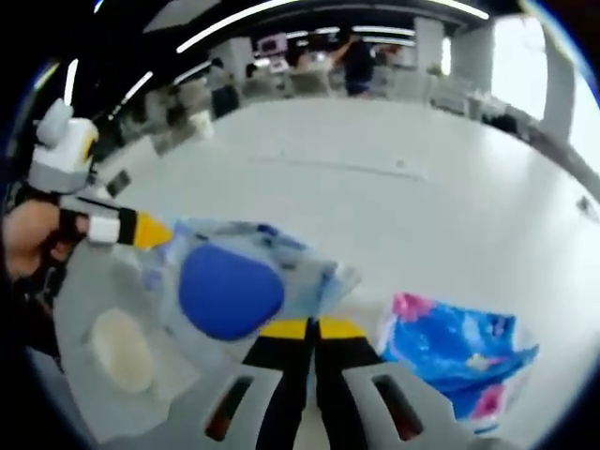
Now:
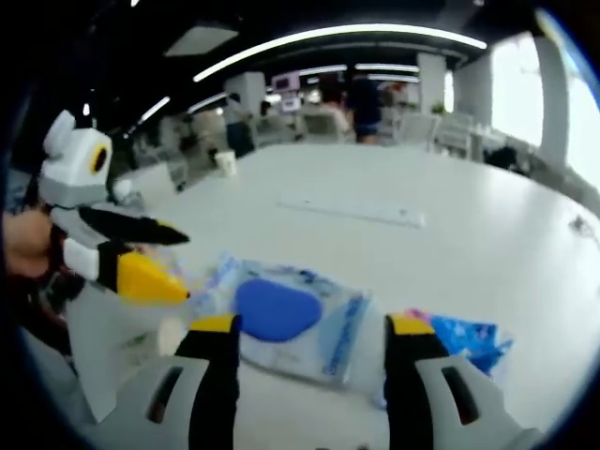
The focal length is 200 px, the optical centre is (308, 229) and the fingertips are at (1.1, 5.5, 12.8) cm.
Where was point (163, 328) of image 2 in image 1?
[101, 324]
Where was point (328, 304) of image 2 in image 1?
[292, 282]
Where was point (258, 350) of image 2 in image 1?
[205, 350]
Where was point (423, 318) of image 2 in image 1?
[418, 306]
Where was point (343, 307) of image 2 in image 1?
[313, 289]
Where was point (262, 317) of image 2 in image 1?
[211, 304]
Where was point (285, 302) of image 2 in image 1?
[237, 279]
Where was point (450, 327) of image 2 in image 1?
[458, 319]
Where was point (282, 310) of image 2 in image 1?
[233, 292]
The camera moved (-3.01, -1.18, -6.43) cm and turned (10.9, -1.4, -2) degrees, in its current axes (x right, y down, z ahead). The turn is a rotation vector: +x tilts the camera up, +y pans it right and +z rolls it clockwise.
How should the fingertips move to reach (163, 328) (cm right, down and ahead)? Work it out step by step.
In image 1: (101, 324)
Lens distortion: too large to triangulate
Depth by eye ≈ 13.3 cm
Right of the camera ≈ -13.7 cm
Down from the camera ≈ 9.3 cm
From the fingertips = (right, down, depth) − fingertips = (-13.7, 9.3, 13.3) − (1.1, 5.5, 12.8) = (-14.8, 3.8, 0.5) cm
Between the fingers? no
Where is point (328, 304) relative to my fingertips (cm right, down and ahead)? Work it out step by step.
In image 1: (292, 282)
Lens distortion: small
Corrected for the turn = (292, 282) rotated by (-10.9, 1.4, 2) degrees = (293, 325)
Disparity in x = 293 − 328 = -35 px
Pixels from centre = 293 − 308 = -15 px
Depth = (focal length × move right − pixels from centre × move ahead) ÷ disparity = (200 × (-3.01) − (-15) × (-6.43)) ÷ (-35) = (-602 − 96.45) ÷ (-35) = -698.45 ÷ (-35) = 20.0 cm
Right of the camera ≈ 2.1 cm
Down from the camera ≈ 7.9 cm
From the fingertips = (right, down, depth) − fingertips = (2.1, 7.9, 20.0) − (1.1, 5.5, 12.8) = (1.0, 2.4, 7.2) cm
Between the fingers? no
